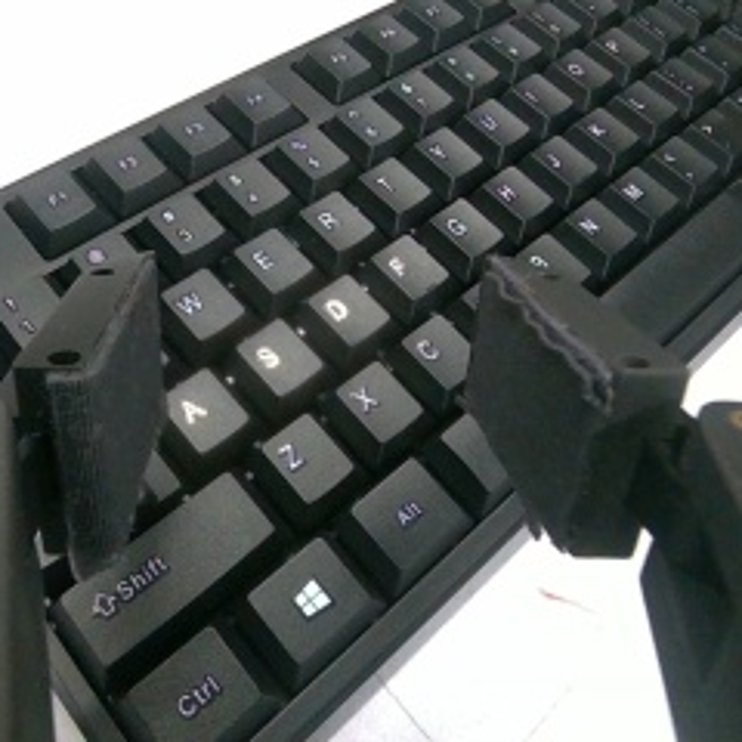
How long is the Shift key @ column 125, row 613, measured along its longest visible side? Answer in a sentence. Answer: It comes to about 3.8 cm.
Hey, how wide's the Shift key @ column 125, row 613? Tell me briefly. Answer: Approximately 1.7 cm.
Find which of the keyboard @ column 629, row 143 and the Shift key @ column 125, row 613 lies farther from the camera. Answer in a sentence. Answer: The keyboard sits farther back.
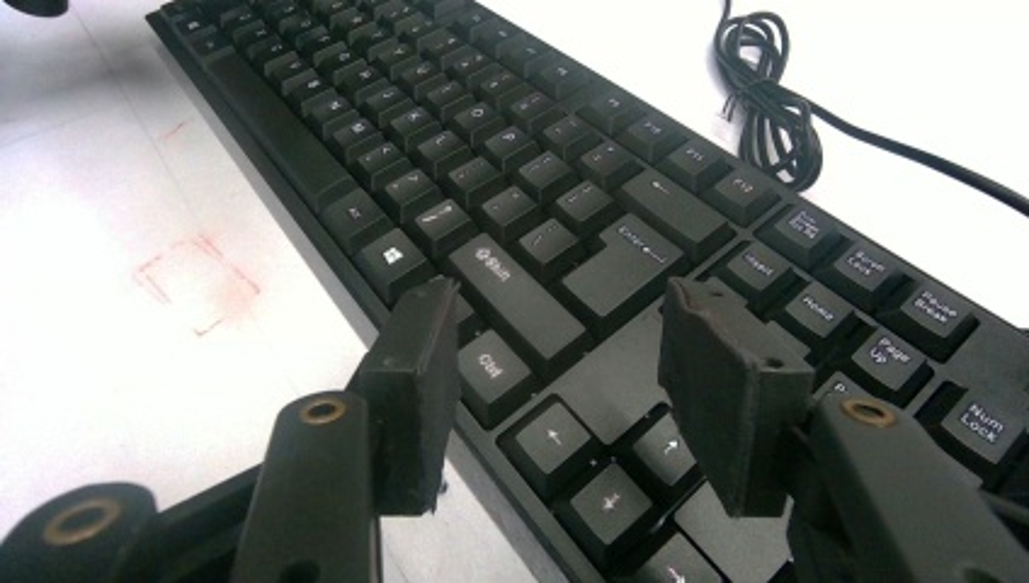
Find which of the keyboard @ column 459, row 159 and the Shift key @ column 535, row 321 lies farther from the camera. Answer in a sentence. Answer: The keyboard sits farther back.
